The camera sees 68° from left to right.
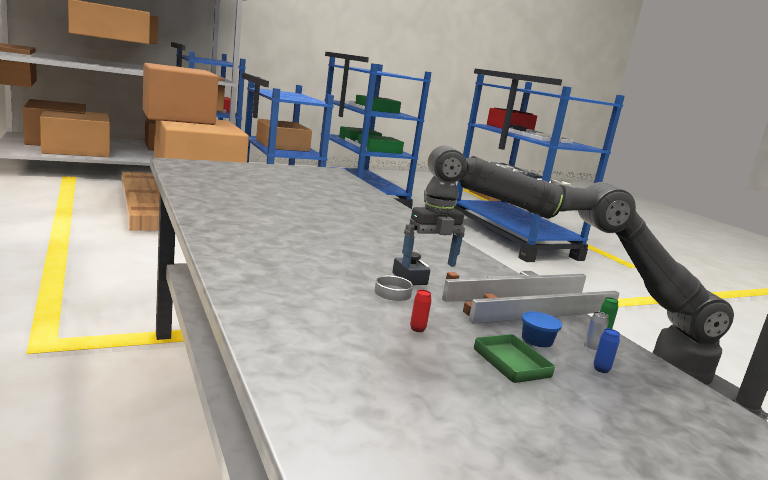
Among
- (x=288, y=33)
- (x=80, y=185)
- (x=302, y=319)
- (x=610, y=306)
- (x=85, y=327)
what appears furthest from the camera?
(x=288, y=33)

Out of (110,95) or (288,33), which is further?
(288,33)

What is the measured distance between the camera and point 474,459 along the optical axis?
0.916 meters

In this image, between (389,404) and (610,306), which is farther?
(610,306)

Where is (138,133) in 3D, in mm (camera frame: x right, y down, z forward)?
(-3014, -1308, 7012)

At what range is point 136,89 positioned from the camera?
22.458ft

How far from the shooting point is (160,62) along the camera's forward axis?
6861 millimetres

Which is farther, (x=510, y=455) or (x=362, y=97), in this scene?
(x=362, y=97)

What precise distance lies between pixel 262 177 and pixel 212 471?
1270 millimetres

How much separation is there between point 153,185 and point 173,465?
371.0cm

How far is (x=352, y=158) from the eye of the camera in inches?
328.80

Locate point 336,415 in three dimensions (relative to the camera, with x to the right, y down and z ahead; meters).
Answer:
(-0.081, 0.300, 0.975)

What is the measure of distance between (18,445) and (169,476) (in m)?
0.575

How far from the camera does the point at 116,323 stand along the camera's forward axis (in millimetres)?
3038

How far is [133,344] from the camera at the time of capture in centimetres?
284.7

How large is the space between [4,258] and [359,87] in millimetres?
5380

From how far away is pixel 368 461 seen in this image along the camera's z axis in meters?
0.875

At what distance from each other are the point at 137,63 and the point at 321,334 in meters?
6.586

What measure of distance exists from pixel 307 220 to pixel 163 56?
5.738 m

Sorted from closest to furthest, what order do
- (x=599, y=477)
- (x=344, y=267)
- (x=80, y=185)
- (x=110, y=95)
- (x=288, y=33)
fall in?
(x=599, y=477) < (x=344, y=267) < (x=80, y=185) < (x=110, y=95) < (x=288, y=33)

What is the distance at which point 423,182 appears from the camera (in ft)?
26.594

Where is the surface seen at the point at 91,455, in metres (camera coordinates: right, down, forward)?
(-1.071, 0.789, 2.091)

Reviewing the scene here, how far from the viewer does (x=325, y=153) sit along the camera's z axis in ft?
16.128
